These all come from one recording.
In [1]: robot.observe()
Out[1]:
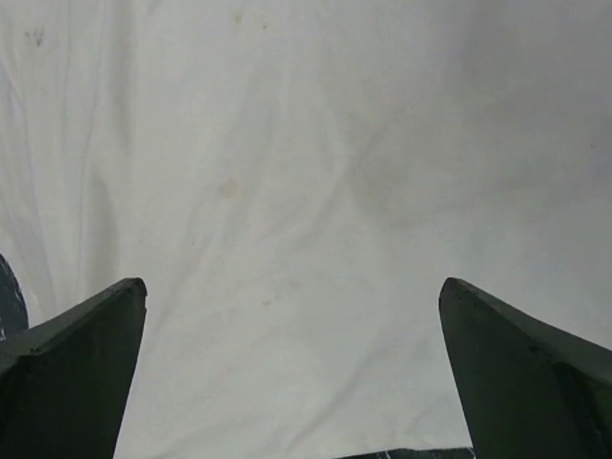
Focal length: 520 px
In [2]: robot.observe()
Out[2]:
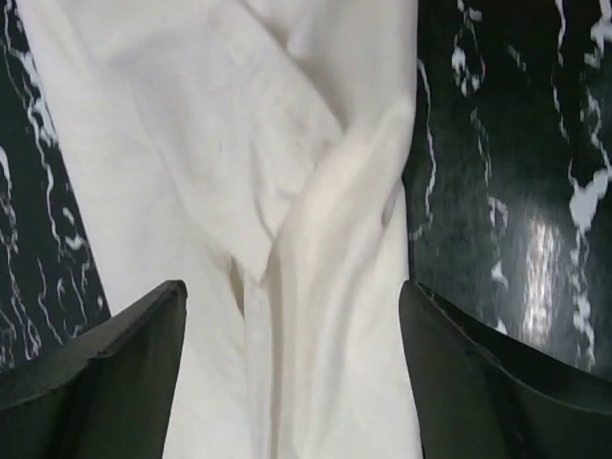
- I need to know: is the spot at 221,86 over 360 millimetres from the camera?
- no
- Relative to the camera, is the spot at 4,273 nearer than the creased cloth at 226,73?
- no
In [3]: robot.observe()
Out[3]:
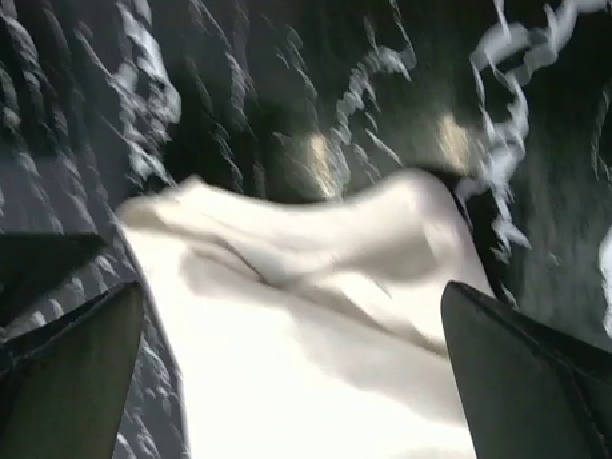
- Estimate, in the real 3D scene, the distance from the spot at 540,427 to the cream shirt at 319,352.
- 169 millimetres
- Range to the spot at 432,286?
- 213 millimetres
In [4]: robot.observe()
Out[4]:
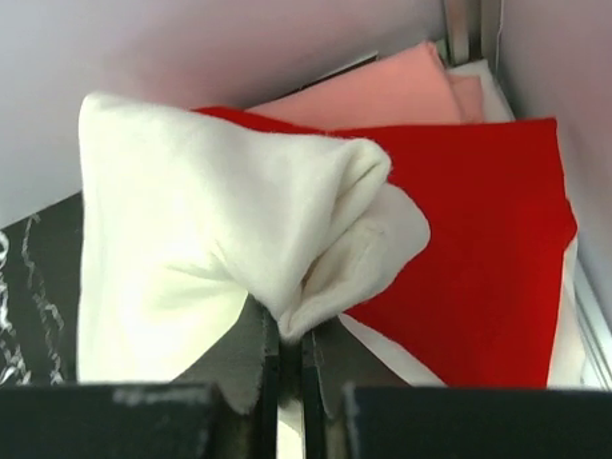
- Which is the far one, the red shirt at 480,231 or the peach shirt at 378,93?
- the peach shirt
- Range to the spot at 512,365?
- 252 millimetres
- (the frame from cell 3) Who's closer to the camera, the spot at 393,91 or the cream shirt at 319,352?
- the spot at 393,91
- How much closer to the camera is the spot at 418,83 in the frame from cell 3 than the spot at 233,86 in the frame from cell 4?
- 154 millimetres
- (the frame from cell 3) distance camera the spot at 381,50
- 209 millimetres
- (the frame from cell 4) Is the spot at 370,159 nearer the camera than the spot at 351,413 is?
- no
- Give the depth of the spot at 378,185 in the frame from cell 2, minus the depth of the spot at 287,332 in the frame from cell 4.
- 153 millimetres
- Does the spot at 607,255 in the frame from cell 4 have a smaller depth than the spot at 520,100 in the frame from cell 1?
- no
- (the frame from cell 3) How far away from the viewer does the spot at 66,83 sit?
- 348 millimetres
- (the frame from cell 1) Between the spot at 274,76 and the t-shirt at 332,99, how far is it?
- 39 millimetres
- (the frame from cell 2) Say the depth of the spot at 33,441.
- 63 millimetres
